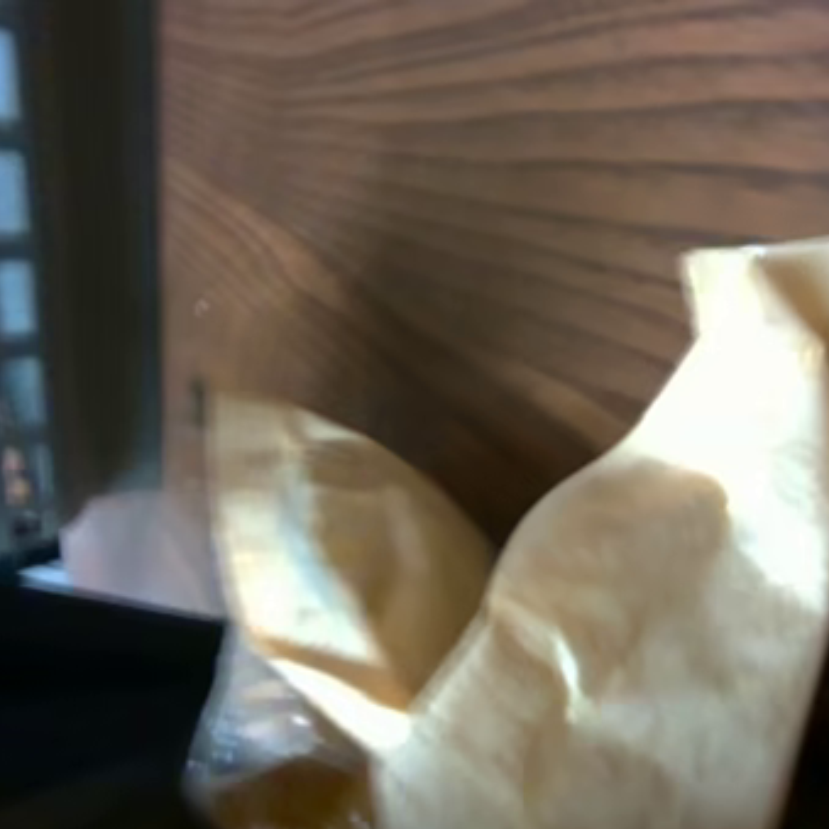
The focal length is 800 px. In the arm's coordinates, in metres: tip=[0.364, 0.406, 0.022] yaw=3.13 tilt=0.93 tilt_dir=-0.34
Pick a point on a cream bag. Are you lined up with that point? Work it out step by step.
Cream bag: pixel (563, 688)
Where the gripper would land if lowered straight down: (676, 661)
Offset right in the picture ≈ 0.017 m, ignoring height (the point only appears left of the landing spot because of the viewpoint)
Offset up in the picture ≈ 0.014 m, ignoring height (the point only appears below the landing spot because of the viewpoint)
Picture right, in the arm's axes = (cos(yaw), sin(yaw)) = (cos(3.13), sin(3.13)) = (-1.000, 0.012)
Picture up, in the arm's axes = (-sin(yaw), cos(yaw)) = (-0.012, -1.000)
Move = offset right × picture right + offset up × picture up = 0.017 × (-1.000, 0.012) + 0.014 × (-0.012, -1.000) = (-0.017, -0.014) m
Goal = tip + move = (0.364, 0.406) + (-0.017, -0.014) = (0.347, 0.392) m
Distance to move = √((-0.017)² + (-0.014)²) = 0.022 m
Lined up (within 0.02 m)? 0.022 ≥ 0.02, so no
